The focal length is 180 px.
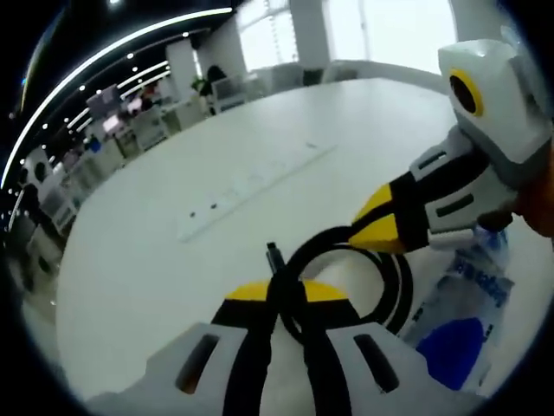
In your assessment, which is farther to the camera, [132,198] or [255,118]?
[255,118]

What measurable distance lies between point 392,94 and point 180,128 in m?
2.699

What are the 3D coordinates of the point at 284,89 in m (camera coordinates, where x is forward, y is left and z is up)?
(1.985, 0.004, 1.415)

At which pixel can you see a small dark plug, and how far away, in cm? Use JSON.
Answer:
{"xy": [273, 256], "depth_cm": 13.2}

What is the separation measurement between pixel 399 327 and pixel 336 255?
89mm

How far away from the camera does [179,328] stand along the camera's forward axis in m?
0.121

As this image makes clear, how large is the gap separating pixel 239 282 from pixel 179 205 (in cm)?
17.5

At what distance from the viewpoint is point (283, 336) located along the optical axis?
0.379 feet

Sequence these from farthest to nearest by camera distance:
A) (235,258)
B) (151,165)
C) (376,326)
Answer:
(151,165) → (235,258) → (376,326)

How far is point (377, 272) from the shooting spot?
0.460 ft

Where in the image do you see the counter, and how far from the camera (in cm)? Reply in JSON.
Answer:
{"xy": [156, 260], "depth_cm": 18.3}

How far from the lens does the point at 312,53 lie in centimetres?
206.2

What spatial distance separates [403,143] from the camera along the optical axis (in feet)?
0.978

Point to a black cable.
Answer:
(342, 238)

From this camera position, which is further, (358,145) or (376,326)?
(358,145)

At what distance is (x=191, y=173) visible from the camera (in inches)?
12.84

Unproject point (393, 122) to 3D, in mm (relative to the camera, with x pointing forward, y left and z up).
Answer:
(381, -280, 208)

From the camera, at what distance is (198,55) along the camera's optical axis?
3538 millimetres

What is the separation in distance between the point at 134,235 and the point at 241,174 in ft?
0.695

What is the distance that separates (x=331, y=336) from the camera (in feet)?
0.173

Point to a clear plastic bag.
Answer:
(467, 321)
